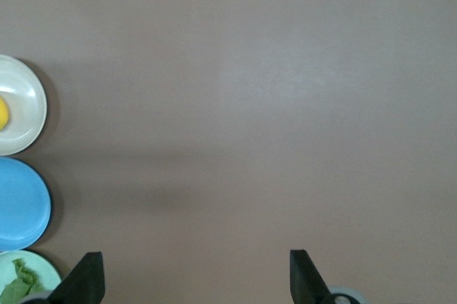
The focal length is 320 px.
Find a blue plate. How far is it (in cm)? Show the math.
Pixel: (2, 202)
Opposite edges: (2, 158), (2, 250)
Apparent size = 250 − 158 = 92 px
True size ≈ 19.3 cm
Distance = focal length × true size / apparent size = 320 × 19.3 / 92 = 67.1 cm
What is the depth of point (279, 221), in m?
0.64
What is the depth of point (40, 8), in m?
0.61
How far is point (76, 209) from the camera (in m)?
0.65
